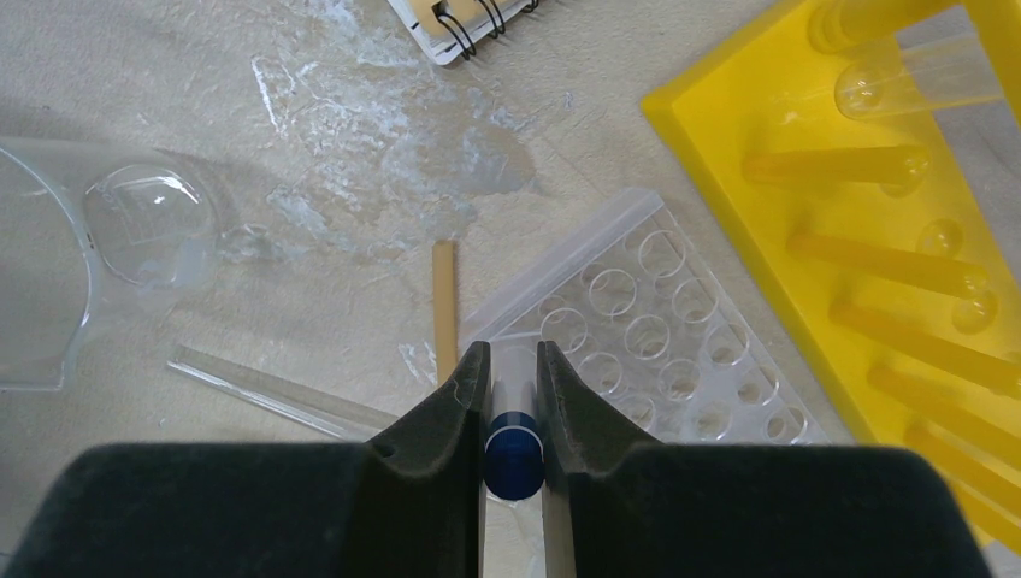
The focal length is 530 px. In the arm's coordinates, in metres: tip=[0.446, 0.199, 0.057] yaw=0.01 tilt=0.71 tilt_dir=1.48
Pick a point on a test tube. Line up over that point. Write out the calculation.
Test tube: pixel (515, 472)
Going straight down, the gripper lands at: (506, 316)
Error right in the picture ≈ -0.003 m
Error up in the picture ≈ -0.009 m
Picture right, in the arm's axes = (cos(yaw), sin(yaw)) = (cos(0.01), sin(0.01)) = (1.000, 0.010)
Picture up, in the arm's axes = (-sin(yaw), cos(yaw)) = (-0.010, 1.000)
Move = error right · picture right + error up · picture up = -0.003 · (1.000, 0.010) + (-0.009) · (-0.010, 1.000) = (-0.003, -0.009) m
Target = tip + move = (0.446, 0.199) + (-0.003, -0.009) = (0.443, 0.190) m
Length of the move = √((-0.003)² + (-0.009)²) = 0.009 m
Lined up to begin with (within 0.02 m)? 0.009 < 0.02, so yes
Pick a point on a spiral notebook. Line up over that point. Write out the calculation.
Spiral notebook: pixel (448, 24)
Going straight down, the gripper lands at: (506, 316)
Error right in the picture ≈ -0.018 m
Error up in the picture ≈ 0.095 m
Picture right, in the arm's axes = (cos(yaw), sin(yaw)) = (cos(0.01), sin(0.01)) = (1.000, 0.010)
Picture up, in the arm's axes = (-sin(yaw), cos(yaw)) = (-0.010, 1.000)
Move = error right · picture right + error up · picture up = -0.018 · (1.000, 0.010) + 0.095 · (-0.010, 1.000) = (-0.019, 0.095) m
Target = tip + move = (0.446, 0.199) + (-0.019, 0.095) = (0.427, 0.294) m
Length of the move = √((-0.019)² + 0.095²) = 0.097 m
Lined up to begin with (within 0.02 m)? 0.097 ≥ 0.02, so no
